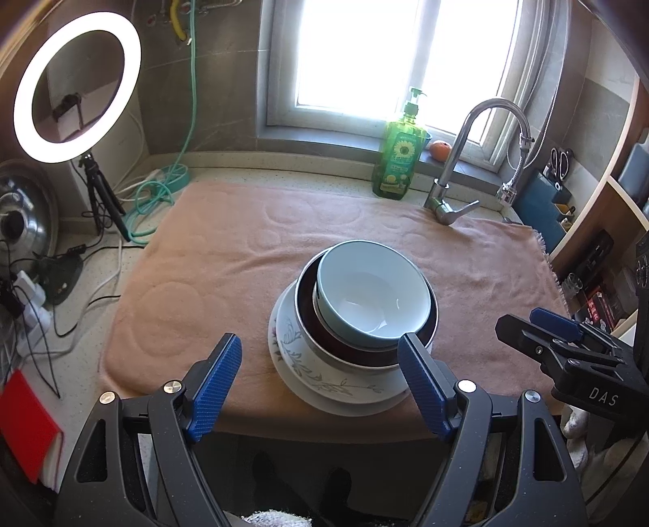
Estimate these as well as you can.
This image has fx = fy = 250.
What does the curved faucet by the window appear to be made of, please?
It appears to be made of shiny, chrome-finished metal.
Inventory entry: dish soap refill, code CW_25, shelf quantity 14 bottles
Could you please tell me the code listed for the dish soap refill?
CW_25
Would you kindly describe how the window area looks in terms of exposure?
Very bright and overexposed
what is distance of the spot located at <345, 353> to the camera
(in cm) A rough figure will do. Number only.
19
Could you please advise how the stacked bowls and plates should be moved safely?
Lift the pieces one at a time from the top, keeping each one level so nothing slides or chips.
Does the pale blue bowl located at <371, 294> sit beyond the 30 centimeters mark from the camera? (Y/N)
N.
Which is farther away in this picture, the pink towel located at <252, 251> or the surface at <153, 204>?
surface at <153, 204>
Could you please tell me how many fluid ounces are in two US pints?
Two US pints equal 32 US fluid ounces.
